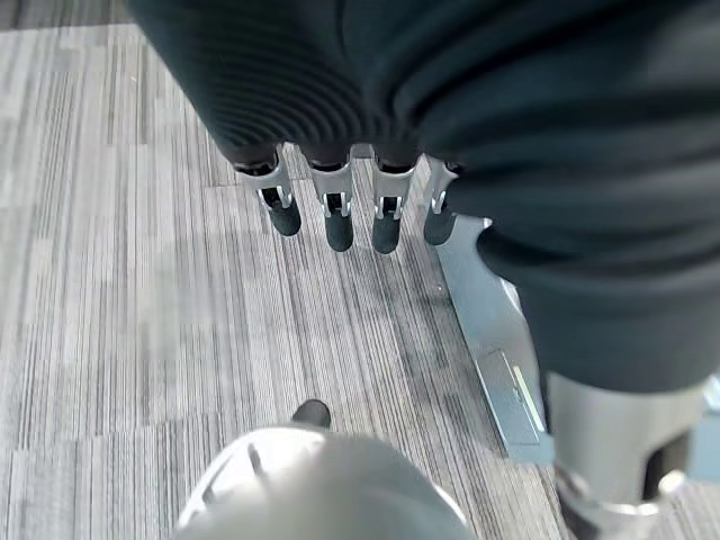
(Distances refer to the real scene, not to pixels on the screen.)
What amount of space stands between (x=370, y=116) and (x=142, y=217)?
717mm

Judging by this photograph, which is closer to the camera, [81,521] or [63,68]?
[81,521]

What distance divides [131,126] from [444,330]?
29.38 inches

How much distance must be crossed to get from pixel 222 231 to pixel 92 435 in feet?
1.247

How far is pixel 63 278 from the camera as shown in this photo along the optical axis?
59.7cm

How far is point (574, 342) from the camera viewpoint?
2.76 inches

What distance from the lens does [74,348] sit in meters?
0.561

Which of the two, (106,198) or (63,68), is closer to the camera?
(106,198)

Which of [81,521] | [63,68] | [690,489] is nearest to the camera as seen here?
[81,521]

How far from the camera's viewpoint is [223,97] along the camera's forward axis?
0.074 meters

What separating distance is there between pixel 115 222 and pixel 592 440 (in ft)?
2.548

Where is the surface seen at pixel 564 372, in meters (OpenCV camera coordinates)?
(0.043, 0.018, 0.077)

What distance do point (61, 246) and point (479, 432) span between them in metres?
0.785

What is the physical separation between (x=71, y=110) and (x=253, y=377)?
0.669m

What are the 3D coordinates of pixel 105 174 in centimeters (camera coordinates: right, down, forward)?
(-50.2, -22.0, 67.0)

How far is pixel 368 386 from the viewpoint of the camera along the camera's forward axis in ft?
1.926

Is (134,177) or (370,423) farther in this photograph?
(134,177)

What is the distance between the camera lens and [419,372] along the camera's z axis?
0.605 meters

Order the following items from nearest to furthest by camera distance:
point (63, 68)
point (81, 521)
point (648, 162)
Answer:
1. point (648, 162)
2. point (81, 521)
3. point (63, 68)

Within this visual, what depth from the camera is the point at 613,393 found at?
0.234 ft

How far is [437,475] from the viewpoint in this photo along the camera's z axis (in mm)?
548

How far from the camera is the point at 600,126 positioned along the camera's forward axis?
0.041 m

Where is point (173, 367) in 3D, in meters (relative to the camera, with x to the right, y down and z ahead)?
(-0.315, 0.125, 0.568)
